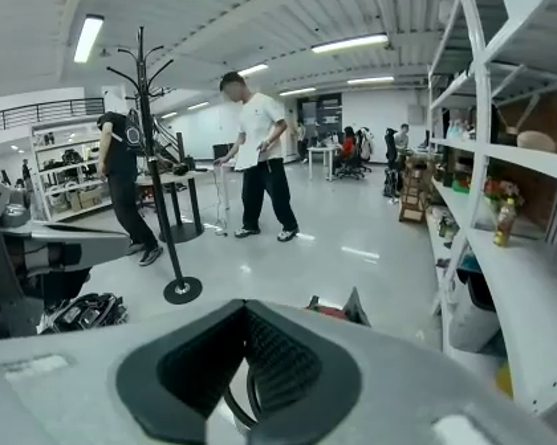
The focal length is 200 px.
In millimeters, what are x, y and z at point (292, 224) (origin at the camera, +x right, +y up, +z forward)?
(144, -21, 2076)

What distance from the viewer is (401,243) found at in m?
1.947

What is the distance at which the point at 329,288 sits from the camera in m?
1.444

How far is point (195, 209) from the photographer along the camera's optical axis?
215.0cm

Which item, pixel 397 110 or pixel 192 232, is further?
pixel 397 110

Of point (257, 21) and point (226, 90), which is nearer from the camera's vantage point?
point (226, 90)

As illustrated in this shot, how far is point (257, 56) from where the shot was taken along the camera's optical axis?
3.391 metres

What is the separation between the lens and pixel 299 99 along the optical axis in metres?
5.387

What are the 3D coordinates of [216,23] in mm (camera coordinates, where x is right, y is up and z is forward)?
(-781, 2842, 1962)

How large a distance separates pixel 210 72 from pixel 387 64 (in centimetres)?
444.0

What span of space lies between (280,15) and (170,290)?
367.9cm

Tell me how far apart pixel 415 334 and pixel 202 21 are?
158.60 inches

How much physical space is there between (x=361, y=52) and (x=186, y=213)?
15.941 ft

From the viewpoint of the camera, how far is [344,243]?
201.0 centimetres

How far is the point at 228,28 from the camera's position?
78.11 inches

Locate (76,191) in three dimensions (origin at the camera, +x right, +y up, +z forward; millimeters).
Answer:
(-3505, 465, 2430)

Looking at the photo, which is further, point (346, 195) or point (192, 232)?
point (346, 195)

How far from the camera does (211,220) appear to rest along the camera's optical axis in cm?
259.1

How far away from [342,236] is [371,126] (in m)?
4.908

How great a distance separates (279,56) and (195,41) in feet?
6.443

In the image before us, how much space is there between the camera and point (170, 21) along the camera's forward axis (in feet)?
5.547

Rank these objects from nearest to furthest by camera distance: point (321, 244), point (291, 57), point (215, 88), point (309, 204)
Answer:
point (321, 244) < point (309, 204) < point (291, 57) < point (215, 88)

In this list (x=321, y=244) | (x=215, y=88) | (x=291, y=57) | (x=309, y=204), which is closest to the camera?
(x=321, y=244)
